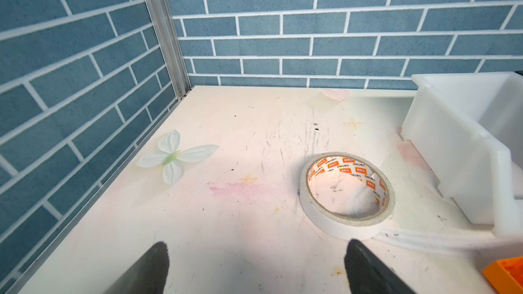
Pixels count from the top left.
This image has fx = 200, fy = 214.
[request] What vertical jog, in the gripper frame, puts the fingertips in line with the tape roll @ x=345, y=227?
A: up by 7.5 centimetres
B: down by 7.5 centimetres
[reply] B
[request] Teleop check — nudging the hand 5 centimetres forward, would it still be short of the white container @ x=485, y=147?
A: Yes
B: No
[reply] A
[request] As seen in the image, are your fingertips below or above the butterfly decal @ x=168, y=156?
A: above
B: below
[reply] B
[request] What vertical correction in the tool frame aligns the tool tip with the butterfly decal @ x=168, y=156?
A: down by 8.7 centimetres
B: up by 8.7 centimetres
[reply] A
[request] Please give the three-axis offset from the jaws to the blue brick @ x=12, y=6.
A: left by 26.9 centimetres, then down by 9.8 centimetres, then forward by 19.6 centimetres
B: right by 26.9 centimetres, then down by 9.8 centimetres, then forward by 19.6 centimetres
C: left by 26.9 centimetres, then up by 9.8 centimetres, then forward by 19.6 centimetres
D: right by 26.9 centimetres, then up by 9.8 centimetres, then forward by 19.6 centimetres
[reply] C
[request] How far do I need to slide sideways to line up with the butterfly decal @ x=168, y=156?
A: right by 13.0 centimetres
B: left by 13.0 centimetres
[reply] B
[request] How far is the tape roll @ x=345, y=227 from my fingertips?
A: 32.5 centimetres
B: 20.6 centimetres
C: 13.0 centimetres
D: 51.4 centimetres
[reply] C
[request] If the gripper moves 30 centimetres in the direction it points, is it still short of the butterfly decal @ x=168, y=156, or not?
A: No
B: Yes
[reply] A
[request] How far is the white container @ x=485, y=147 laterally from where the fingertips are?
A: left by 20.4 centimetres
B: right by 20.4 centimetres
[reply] B
